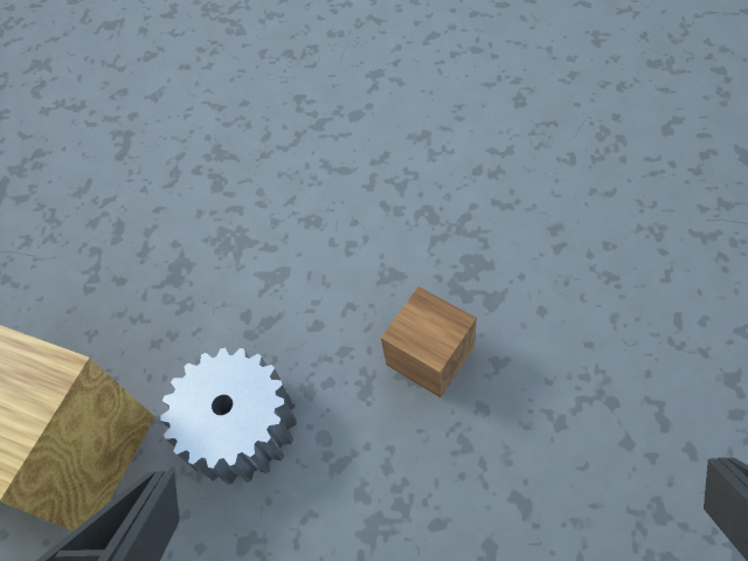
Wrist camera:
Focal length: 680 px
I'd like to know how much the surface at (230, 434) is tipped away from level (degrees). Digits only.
0
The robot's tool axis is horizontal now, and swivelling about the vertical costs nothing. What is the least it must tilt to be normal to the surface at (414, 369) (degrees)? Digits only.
0
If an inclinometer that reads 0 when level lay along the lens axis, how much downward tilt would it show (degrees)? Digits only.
59
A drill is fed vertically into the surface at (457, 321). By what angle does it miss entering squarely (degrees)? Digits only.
0
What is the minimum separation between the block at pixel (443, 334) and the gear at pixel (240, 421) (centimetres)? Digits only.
4
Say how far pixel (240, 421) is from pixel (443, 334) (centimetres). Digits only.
8
